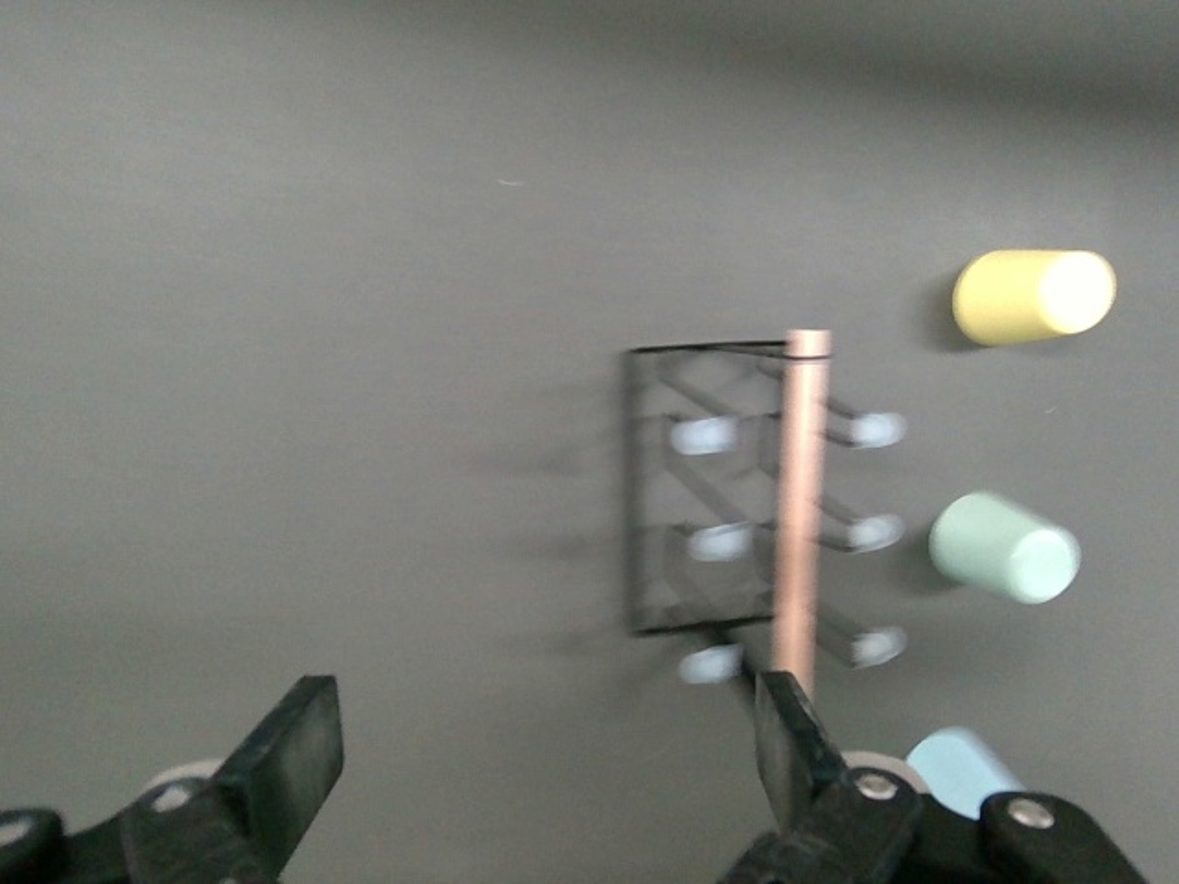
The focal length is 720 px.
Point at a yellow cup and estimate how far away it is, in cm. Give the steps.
Location: (1017, 295)
Edge pixels: (1034, 251), (1034, 339)
Apparent size = 339 - 251 = 88 px
True size: about 6.5 cm
Distance = focal length * true size / apparent size = 720 * 6.5 / 88 = 53.2 cm
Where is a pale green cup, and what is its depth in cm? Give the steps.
Location: (992, 544)
Edge pixels: (937, 518), (1069, 583)
Apparent size = sqrt((1069 - 937)^2 + (583 - 518)^2) = 147 px
True size: about 11.5 cm
Distance = focal length * true size / apparent size = 720 * 11.5 / 147 = 56.3 cm
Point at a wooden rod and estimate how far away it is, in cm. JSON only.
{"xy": [807, 348], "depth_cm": 38.2}
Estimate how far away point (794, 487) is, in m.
0.386
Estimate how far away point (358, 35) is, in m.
0.486
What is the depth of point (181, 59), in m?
0.473
